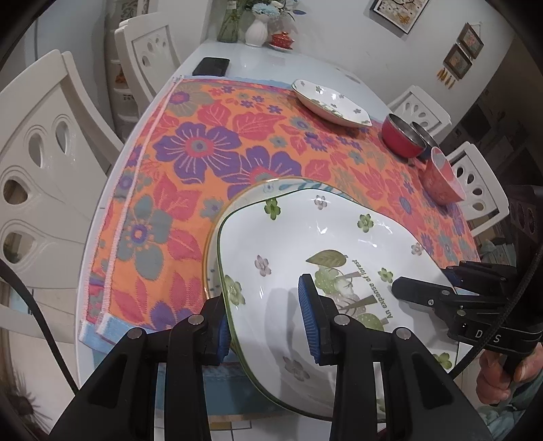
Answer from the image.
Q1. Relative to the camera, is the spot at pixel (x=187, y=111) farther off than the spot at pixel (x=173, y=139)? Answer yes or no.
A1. yes

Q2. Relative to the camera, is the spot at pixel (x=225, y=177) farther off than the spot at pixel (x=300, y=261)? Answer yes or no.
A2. yes

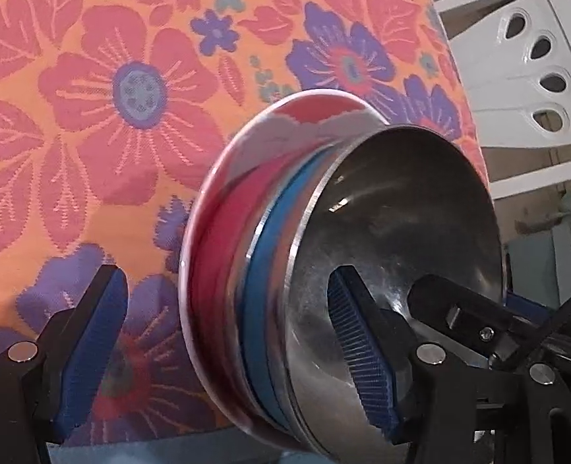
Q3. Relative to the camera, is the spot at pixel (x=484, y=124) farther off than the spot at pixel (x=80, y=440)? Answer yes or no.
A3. yes

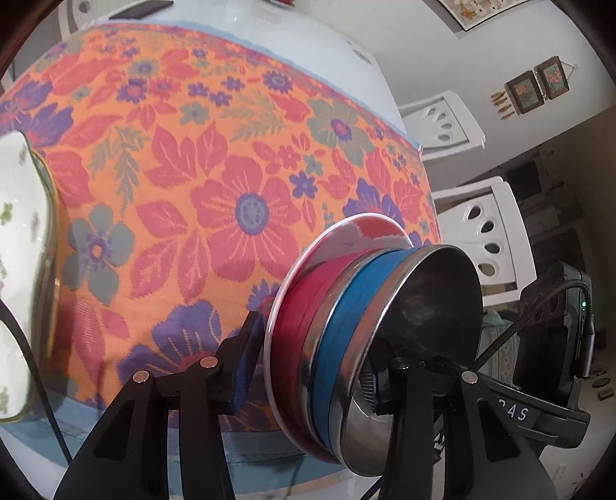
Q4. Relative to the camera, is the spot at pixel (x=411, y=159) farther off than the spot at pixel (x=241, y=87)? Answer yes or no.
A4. yes

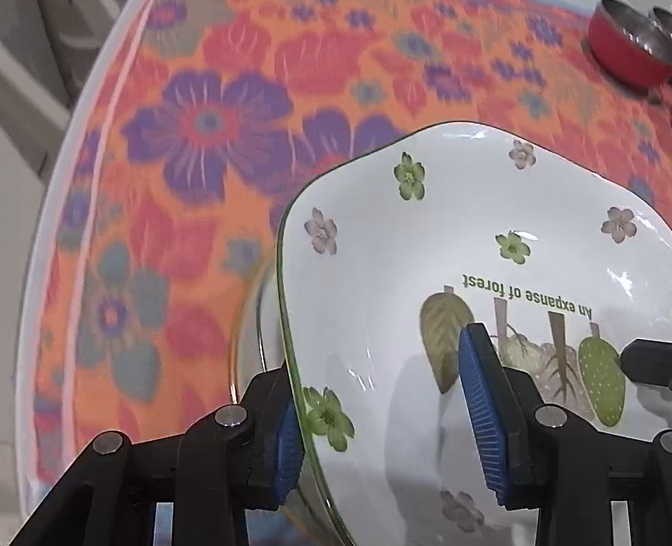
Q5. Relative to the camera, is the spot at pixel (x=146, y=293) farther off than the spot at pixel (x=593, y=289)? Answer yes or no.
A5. yes

